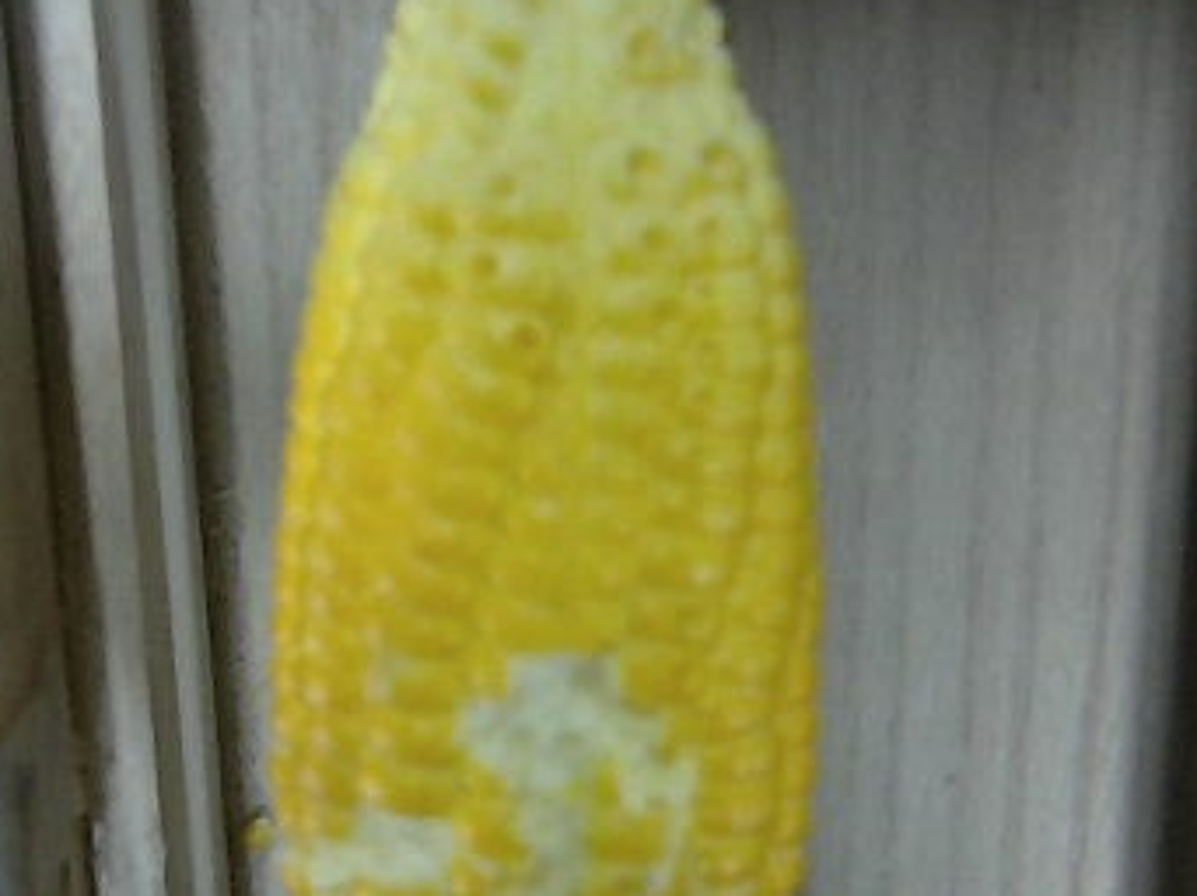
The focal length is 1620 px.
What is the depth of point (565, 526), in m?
0.119
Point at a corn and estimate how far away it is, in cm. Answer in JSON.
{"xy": [547, 516], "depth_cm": 11.9}
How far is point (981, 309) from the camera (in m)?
0.186
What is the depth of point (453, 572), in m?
0.122
